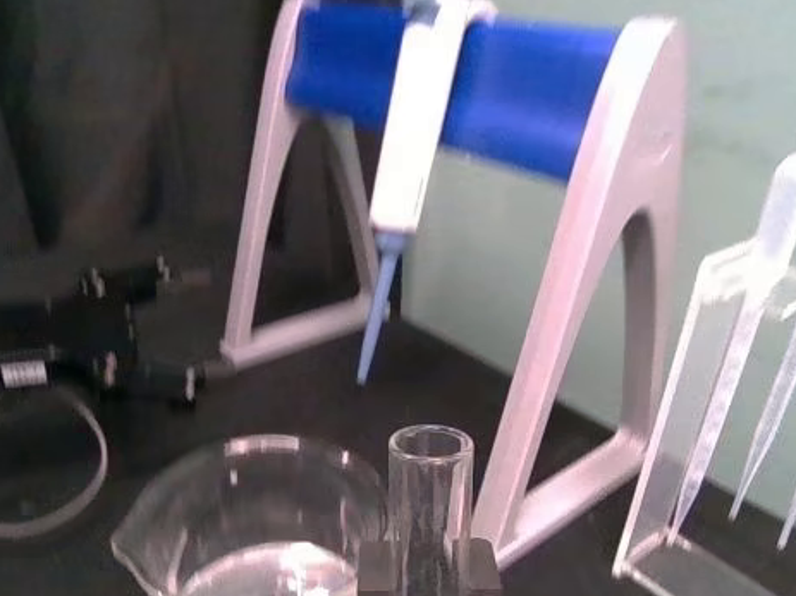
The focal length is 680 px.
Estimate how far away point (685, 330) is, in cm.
30.2
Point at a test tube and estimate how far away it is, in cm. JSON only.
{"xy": [422, 540], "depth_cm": 14.3}
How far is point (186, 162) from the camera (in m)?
0.825
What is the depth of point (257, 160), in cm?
51.4
